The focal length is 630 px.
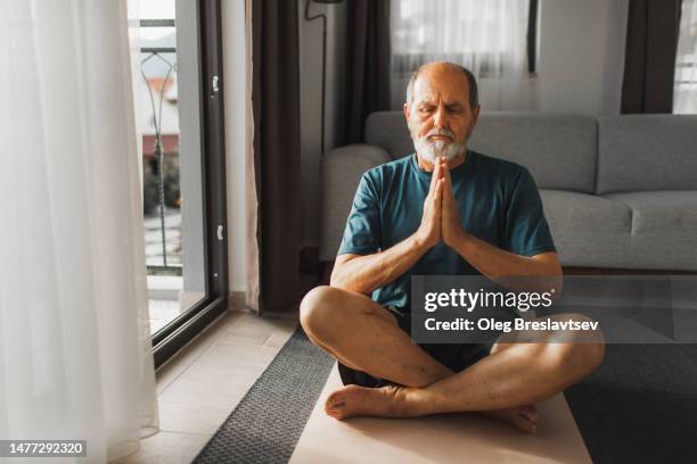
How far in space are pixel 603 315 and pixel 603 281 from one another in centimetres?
18

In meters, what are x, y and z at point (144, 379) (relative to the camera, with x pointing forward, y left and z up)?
(1.58, 0.52, -0.37)

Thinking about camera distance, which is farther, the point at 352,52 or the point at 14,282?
the point at 352,52

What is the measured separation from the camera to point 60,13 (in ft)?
4.09

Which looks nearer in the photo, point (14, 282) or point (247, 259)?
point (14, 282)

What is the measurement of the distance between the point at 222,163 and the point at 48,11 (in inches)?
55.5

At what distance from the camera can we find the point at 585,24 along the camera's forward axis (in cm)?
370

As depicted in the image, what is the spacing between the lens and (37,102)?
1.20 meters

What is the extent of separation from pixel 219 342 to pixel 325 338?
954 millimetres

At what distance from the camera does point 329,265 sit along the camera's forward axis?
298 centimetres

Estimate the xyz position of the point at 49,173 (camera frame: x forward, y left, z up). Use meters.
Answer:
(1.26, 0.60, 0.12)

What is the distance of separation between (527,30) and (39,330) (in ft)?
10.8

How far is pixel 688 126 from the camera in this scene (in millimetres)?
3223

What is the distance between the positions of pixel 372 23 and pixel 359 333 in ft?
8.58

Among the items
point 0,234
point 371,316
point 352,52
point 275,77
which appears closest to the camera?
point 0,234

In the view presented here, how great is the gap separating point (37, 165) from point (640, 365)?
6.63 feet

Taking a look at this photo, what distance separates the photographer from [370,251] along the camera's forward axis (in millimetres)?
1603

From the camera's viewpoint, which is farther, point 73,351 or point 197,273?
point 197,273

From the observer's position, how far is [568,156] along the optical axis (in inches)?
128

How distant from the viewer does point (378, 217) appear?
5.41 feet

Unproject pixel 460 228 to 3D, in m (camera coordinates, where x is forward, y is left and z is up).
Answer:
(1.43, -0.26, 0.01)

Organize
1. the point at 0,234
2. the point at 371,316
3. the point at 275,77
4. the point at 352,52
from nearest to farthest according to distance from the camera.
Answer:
the point at 0,234
the point at 371,316
the point at 275,77
the point at 352,52

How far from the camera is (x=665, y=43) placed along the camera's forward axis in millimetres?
3555
